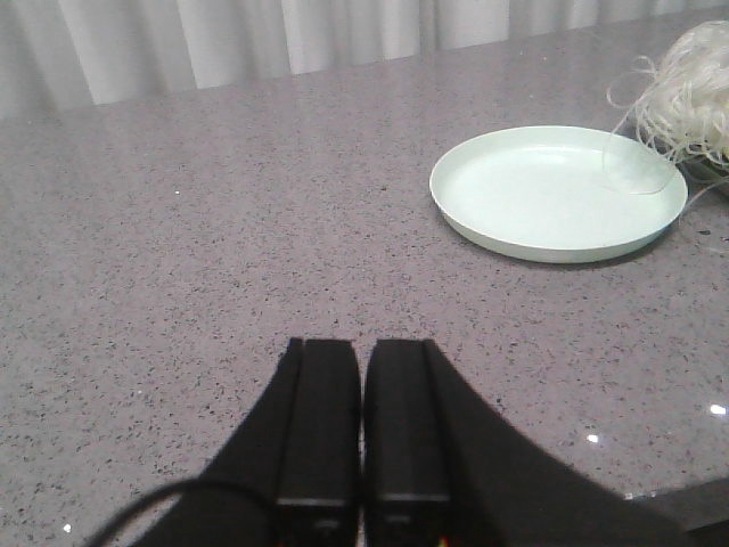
### Find which of the surface at (415, 501) and the surface at (688, 177) lies farther from the camera.
A) the surface at (688, 177) B) the surface at (415, 501)
A)

### Which is closest to the camera between the surface at (572, 91) and the surface at (196, 391)?
A) the surface at (196, 391) B) the surface at (572, 91)
A)

### Between the surface at (58, 505) and the surface at (57, 393), which is further from where the shot was taken?
A) the surface at (58, 505) B) the surface at (57, 393)
B)

### For this image, determine the depth of the surface at (623, 209).
A) 41.6 cm B) 70.3 cm
A)

### Could you work out the distance between the surface at (688, 177) and the surface at (196, 391)?
A) 107.4 cm B) 65.1 cm C) 39.4 cm D) 177.3 cm
C)

### Measure how far the surface at (623, 209) and the surface at (572, 91) are from each other.
A) 12.3 cm B) 24.7 cm C) 99.8 cm D) 49.6 cm
B)

